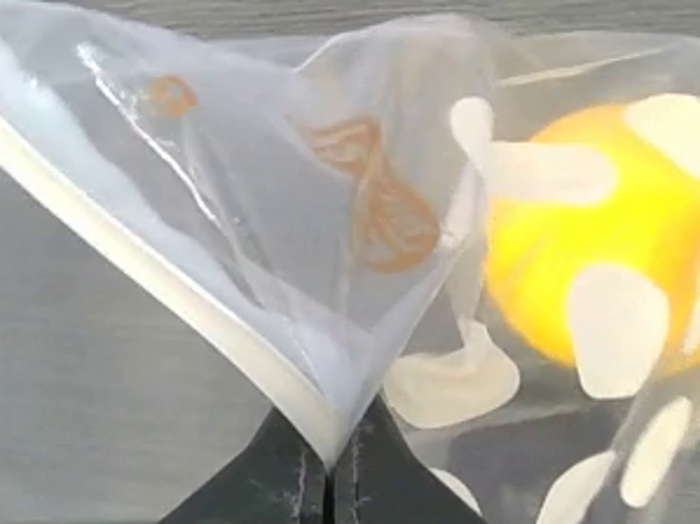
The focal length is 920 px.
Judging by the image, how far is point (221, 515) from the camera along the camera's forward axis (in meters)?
0.087

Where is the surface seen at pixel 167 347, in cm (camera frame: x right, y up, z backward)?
(-8.0, -3.8, -40.3)

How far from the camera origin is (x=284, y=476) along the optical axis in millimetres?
98

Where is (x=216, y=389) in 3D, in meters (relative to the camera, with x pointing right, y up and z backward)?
(-0.057, -0.055, -0.393)

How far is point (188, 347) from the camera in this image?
0.401m

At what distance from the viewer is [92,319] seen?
1.362 ft

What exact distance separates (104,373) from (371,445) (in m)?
0.323

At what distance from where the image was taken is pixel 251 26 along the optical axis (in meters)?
0.404

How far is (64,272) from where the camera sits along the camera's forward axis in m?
0.422

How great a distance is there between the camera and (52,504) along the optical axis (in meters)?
0.413

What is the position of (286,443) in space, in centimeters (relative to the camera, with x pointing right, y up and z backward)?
(-0.8, -2.2, -11.0)

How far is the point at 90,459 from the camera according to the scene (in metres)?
0.409

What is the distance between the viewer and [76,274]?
0.420 metres
